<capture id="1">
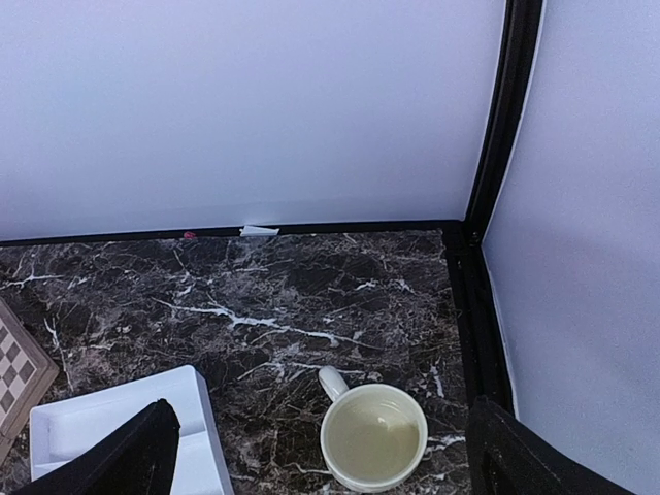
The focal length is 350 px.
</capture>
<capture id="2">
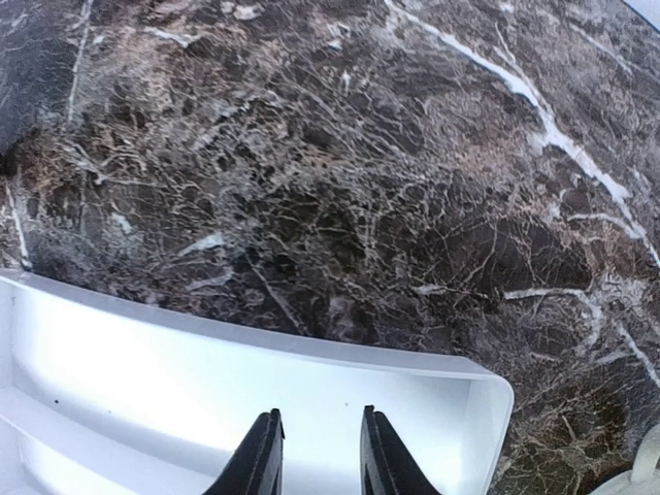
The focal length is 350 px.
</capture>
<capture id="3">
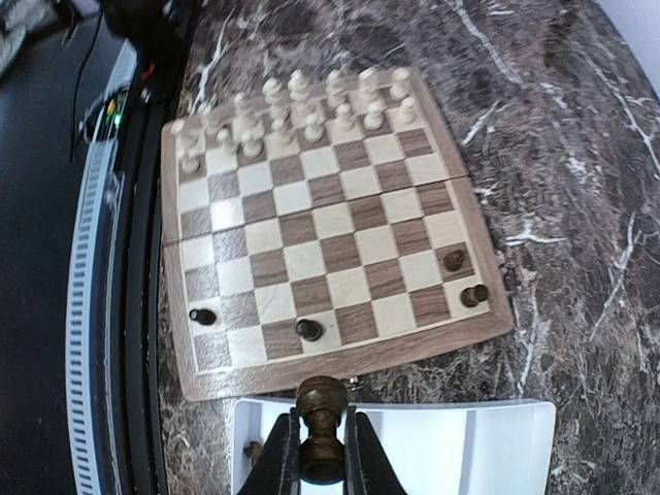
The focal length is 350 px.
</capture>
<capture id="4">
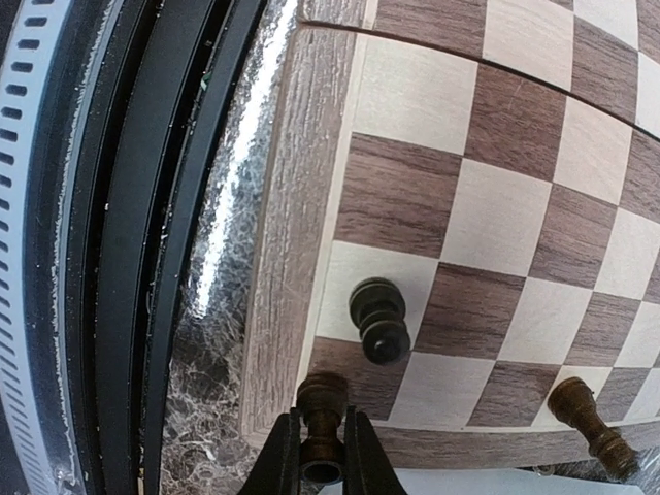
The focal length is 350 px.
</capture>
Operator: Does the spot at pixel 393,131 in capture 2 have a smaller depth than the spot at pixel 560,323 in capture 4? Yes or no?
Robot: no
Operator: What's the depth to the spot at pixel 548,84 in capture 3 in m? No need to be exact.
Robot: about 0.35m
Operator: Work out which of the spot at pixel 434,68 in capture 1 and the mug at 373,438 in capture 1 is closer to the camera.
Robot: the mug at 373,438 in capture 1
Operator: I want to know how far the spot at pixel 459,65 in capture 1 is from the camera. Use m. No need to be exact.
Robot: about 0.35m
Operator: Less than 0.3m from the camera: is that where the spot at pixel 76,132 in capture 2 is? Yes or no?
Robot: yes
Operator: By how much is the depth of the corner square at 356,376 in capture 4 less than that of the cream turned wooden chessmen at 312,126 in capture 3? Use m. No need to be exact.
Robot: 0.21m
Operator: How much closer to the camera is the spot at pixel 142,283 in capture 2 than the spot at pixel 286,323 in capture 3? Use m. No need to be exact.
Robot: 0.13m
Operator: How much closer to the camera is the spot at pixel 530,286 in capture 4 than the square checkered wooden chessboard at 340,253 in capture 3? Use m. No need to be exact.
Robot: 0.19m
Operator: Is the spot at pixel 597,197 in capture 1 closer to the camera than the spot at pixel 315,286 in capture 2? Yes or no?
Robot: no
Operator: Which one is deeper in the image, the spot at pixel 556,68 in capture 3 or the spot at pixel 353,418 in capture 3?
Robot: the spot at pixel 556,68 in capture 3
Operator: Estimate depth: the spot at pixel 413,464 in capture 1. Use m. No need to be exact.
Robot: about 0.24m
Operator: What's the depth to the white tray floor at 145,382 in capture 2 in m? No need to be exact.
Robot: about 0.15m
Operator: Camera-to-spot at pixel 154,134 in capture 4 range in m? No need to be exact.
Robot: about 0.11m
